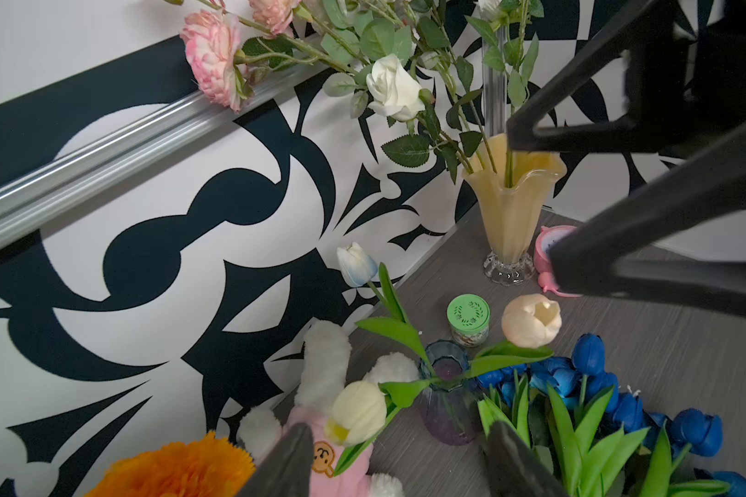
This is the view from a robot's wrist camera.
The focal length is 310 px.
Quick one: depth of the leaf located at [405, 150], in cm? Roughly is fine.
34 cm
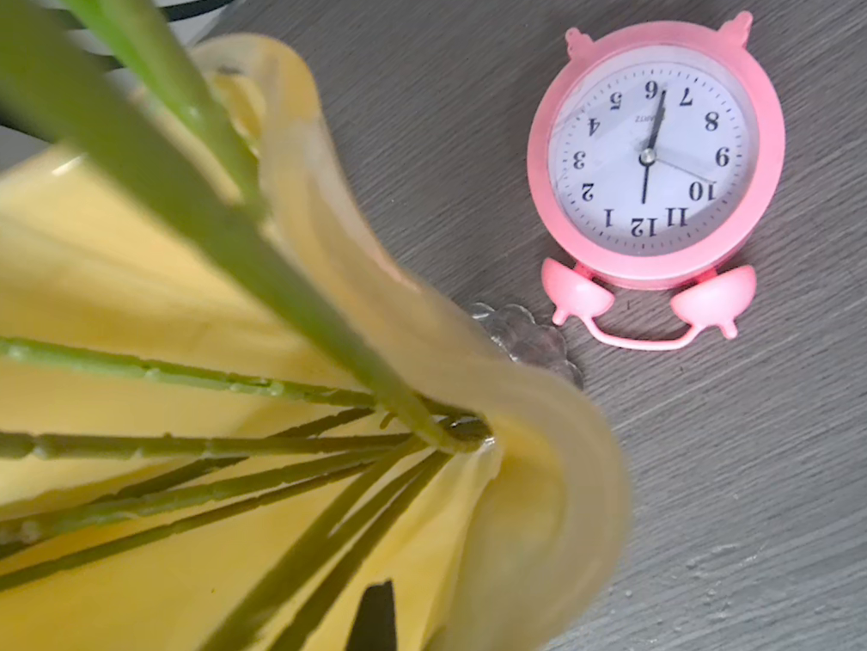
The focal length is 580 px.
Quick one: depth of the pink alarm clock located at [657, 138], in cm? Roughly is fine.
26 cm
